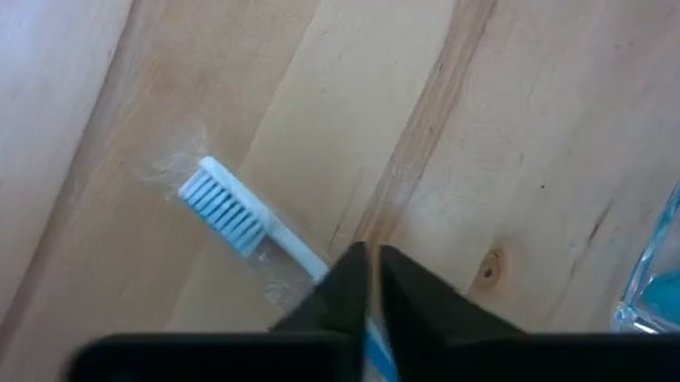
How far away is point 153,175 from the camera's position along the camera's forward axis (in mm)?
106

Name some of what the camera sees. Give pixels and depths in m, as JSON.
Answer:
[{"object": "toothbrush", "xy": [243, 218], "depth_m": 0.100}]

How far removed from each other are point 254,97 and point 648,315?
13.6cm

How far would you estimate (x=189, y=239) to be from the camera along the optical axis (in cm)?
10.7

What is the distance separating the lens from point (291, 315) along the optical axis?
0.065 metres

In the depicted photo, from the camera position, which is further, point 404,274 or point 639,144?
point 639,144

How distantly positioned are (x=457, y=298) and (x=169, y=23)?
107mm

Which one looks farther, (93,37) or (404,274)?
(93,37)

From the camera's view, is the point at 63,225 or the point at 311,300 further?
the point at 63,225

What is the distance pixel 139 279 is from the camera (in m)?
0.108

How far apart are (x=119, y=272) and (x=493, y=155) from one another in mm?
118

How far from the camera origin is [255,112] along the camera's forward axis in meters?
0.106

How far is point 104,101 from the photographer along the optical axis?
105mm

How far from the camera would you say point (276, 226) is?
0.103 metres

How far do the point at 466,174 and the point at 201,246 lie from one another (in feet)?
0.269

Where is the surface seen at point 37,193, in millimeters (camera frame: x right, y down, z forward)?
(-91, 1, 107)

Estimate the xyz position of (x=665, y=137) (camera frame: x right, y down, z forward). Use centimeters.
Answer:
(9.7, -1.6, 10.6)

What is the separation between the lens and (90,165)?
10.6 cm
